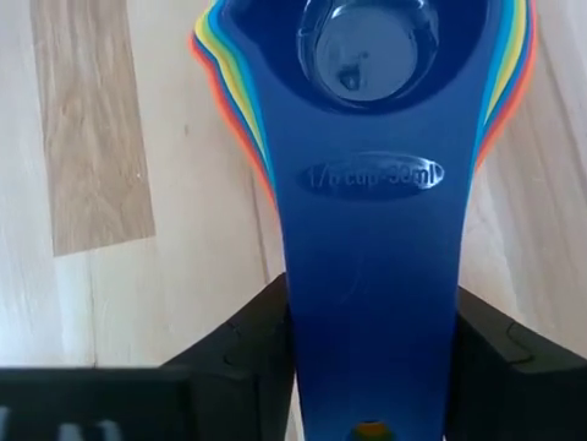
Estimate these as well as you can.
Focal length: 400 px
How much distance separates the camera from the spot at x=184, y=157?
0.165 meters

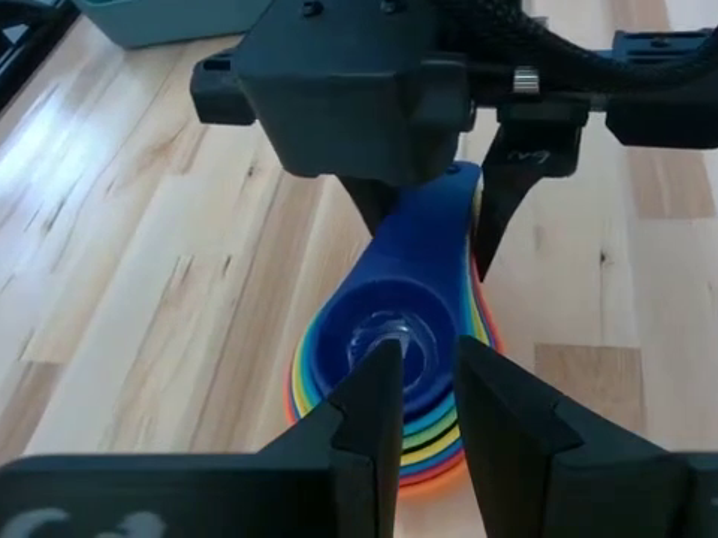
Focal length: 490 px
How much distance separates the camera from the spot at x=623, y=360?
0.212 meters

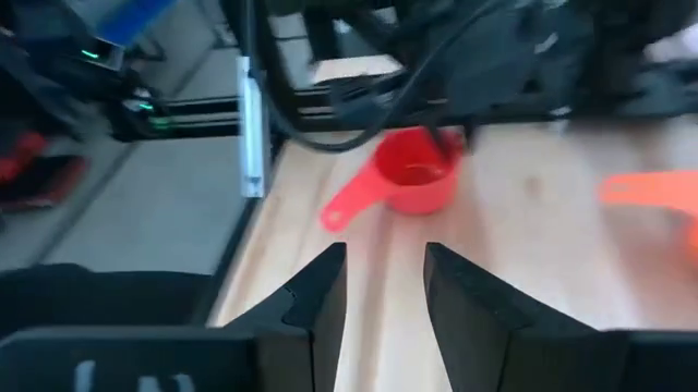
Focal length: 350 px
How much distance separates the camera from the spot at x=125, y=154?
1.855 meters

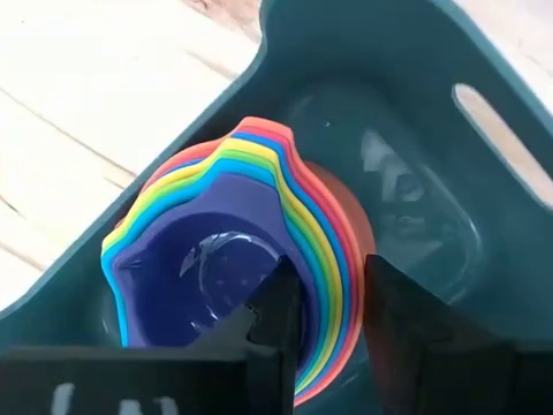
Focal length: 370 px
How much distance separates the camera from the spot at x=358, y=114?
0.168 meters

